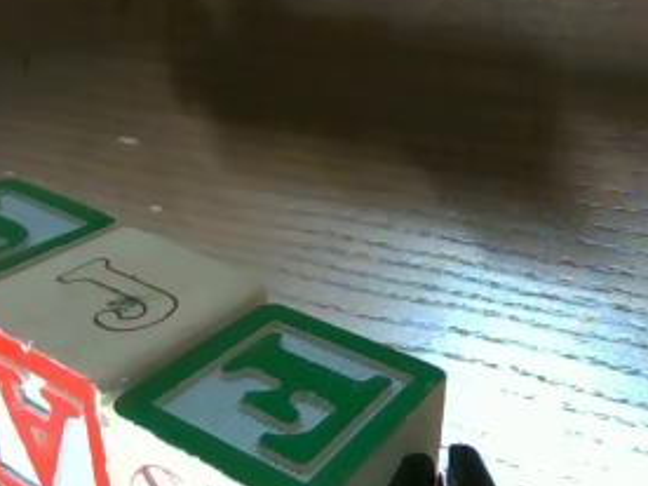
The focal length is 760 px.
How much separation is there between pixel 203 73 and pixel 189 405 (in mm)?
104

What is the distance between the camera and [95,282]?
11.2 centimetres

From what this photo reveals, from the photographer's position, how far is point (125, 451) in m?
0.092

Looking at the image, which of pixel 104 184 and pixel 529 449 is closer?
pixel 529 449

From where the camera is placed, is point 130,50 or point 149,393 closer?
point 149,393

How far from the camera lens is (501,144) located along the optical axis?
0.479ft

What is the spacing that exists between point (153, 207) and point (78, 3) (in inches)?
2.06

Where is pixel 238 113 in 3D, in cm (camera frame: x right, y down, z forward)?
(-1.9, -2.9, 17.5)

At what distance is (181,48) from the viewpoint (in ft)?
0.587

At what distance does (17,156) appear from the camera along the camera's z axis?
21.3cm

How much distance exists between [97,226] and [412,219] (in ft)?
0.207

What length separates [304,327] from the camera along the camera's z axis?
0.350ft

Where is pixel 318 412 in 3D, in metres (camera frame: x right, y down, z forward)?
(0.000, 0.020, 0.091)

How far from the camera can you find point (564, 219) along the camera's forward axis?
0.469ft

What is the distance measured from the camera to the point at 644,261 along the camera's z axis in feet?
0.449

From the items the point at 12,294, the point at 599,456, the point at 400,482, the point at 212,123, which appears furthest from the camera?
the point at 212,123

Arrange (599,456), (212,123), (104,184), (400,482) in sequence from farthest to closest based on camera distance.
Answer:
(104,184), (212,123), (599,456), (400,482)

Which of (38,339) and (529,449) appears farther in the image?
(529,449)

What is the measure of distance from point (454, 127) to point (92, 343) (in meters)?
0.083

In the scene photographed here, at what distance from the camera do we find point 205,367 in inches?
3.88

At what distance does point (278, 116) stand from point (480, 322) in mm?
63

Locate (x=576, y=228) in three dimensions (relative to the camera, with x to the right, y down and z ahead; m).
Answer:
(0.049, -0.003, 0.142)
